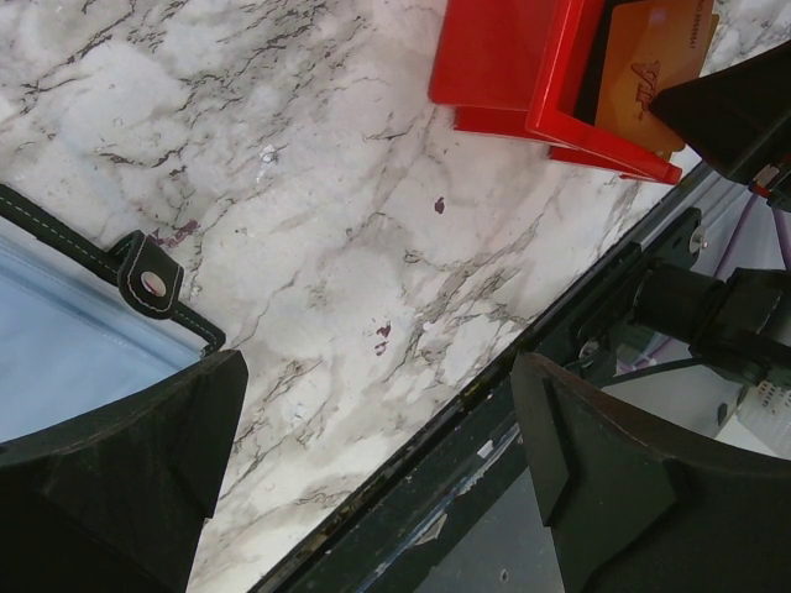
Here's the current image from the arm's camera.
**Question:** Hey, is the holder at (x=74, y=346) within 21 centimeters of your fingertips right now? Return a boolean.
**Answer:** True

